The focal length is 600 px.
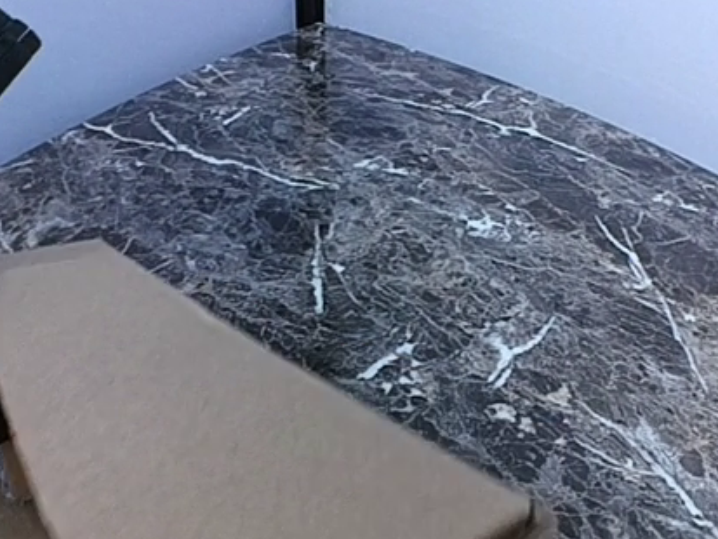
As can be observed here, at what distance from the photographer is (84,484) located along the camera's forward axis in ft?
0.205

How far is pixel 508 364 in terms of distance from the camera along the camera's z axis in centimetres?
32.7

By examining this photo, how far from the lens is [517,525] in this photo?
0.204ft

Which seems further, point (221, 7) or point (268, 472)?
point (221, 7)

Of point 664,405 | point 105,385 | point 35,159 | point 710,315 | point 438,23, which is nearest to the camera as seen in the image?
point 105,385

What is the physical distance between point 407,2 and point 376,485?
0.714 meters

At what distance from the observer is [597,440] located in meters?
0.288

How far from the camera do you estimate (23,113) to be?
534 millimetres

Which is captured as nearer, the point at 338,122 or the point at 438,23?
the point at 338,122

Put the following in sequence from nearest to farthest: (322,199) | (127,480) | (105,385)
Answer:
(127,480)
(105,385)
(322,199)

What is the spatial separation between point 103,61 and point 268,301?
404 millimetres

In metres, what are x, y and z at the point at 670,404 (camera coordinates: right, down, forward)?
(0.179, 0.076, 0.304)

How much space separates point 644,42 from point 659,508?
17.96 inches

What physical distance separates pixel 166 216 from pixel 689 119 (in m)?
0.494

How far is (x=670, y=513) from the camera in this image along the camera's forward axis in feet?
0.828

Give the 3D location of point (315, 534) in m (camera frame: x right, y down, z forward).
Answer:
(-0.005, 0.028, 0.059)

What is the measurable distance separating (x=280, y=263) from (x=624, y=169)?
0.316 meters

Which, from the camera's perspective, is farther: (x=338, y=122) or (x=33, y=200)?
(x=338, y=122)

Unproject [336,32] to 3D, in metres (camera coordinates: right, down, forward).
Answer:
(-0.032, -0.301, 0.716)

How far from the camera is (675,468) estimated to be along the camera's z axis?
0.272 metres

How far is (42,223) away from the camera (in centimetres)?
42.8

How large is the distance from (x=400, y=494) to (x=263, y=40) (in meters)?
0.786

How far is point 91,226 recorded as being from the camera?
0.421 meters
